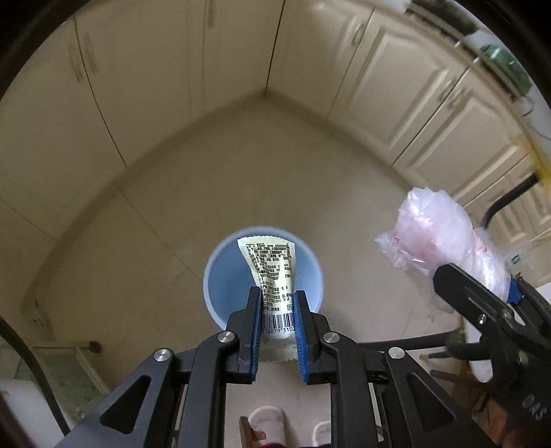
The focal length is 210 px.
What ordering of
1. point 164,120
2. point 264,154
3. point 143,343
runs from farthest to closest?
point 264,154 → point 164,120 → point 143,343

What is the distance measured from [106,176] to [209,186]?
1.367 ft

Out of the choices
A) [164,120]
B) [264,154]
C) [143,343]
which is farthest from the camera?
[264,154]

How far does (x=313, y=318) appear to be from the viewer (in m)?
0.096

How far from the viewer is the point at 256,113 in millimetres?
978

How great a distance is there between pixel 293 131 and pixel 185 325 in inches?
37.21

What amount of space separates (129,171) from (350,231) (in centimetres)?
90.6

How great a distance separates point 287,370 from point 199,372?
646mm

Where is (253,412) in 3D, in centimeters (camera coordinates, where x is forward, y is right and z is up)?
(52.2, -7.2, -52.5)

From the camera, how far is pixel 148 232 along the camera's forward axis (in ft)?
2.186

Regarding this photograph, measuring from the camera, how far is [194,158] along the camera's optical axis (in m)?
0.811

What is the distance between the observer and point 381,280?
0.748m

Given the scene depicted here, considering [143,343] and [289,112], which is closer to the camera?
[143,343]

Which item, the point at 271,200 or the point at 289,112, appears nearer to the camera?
the point at 271,200

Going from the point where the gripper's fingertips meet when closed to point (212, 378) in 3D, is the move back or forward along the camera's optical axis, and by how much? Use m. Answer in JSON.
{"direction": "back", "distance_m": 0.075}

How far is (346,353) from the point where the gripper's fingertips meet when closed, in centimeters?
6.7

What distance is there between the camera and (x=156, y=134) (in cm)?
68.0

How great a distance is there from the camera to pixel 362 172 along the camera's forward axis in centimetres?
93.5

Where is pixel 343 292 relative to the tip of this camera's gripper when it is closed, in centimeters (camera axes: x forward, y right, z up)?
(57.7, 22.6, -13.7)

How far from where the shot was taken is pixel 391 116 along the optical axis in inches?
28.50

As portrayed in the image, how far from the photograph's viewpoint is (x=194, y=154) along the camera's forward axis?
819 mm

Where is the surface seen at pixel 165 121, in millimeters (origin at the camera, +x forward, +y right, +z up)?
(667, -431, 467)

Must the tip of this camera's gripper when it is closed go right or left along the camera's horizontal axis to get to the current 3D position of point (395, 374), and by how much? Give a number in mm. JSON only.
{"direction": "right", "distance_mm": 40}

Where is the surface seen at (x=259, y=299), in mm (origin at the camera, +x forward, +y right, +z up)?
(108, -9, -29)

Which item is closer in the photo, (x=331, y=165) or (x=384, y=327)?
(x=384, y=327)

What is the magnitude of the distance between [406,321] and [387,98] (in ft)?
2.949

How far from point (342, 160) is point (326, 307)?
2.187ft
